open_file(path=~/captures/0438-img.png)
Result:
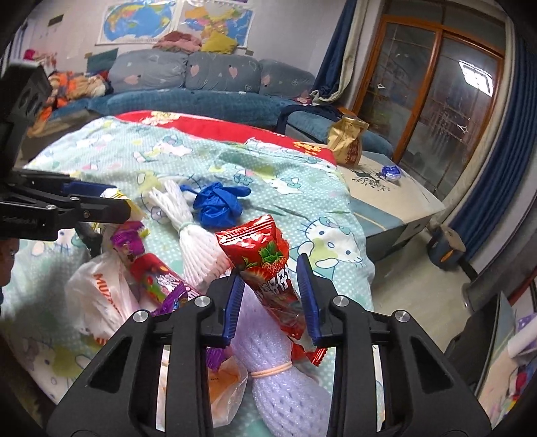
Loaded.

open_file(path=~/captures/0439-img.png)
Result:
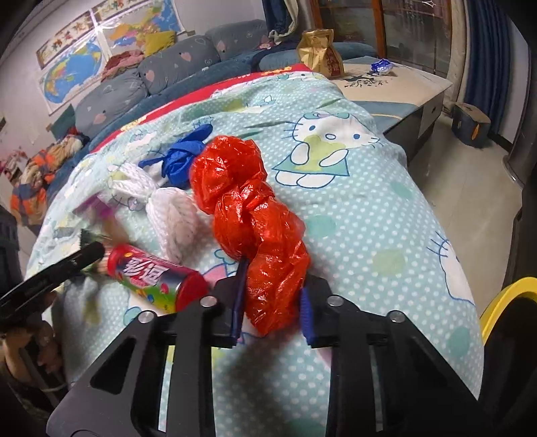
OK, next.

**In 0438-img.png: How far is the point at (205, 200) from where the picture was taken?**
10.0 inches

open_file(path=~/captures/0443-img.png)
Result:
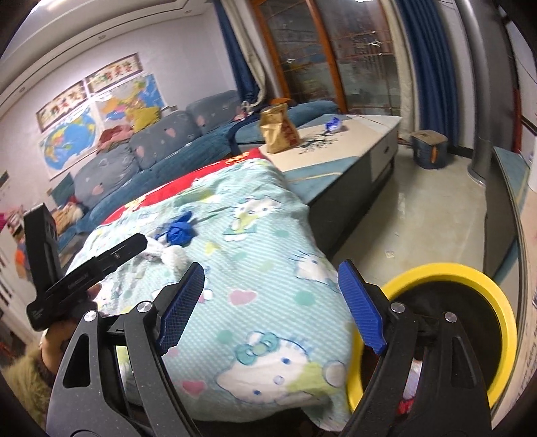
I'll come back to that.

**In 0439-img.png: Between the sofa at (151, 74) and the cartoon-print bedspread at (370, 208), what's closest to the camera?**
The cartoon-print bedspread

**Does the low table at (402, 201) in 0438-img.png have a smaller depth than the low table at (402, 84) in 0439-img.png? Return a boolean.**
False

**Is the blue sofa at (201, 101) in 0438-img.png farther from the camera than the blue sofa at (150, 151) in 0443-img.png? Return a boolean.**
False

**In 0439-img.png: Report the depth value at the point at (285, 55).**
53.0 inches

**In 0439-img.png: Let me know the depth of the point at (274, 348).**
3.7 inches

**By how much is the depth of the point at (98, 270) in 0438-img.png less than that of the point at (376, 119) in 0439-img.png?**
13.9 inches

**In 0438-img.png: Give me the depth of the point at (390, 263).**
43.9 inches

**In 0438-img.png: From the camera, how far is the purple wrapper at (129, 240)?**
5.4 inches

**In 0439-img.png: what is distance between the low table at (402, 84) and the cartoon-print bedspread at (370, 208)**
37.2 inches

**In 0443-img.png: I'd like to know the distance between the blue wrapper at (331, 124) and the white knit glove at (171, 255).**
45.6 inches

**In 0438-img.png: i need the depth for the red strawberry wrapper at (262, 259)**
4.0 inches

